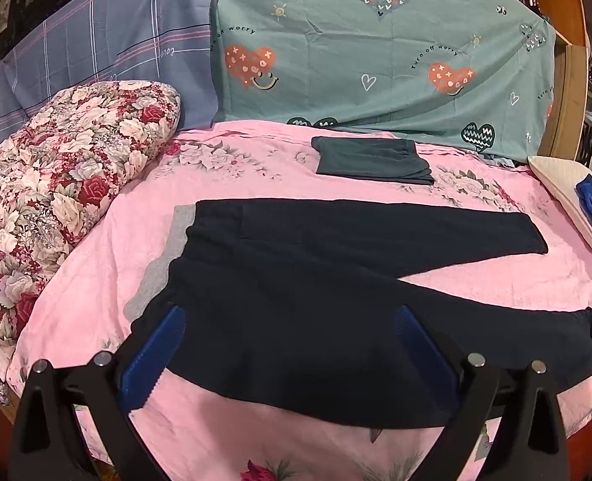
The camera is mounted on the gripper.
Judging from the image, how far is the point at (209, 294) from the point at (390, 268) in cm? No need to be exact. Around 22 centimetres.
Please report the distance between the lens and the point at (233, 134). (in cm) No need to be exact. Around 65 centimetres.
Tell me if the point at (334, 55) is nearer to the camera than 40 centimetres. No.
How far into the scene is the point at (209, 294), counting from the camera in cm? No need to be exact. Around 26 centimetres.
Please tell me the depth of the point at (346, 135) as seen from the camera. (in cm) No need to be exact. Around 65 centimetres.
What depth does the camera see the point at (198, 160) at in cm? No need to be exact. Around 56 centimetres.
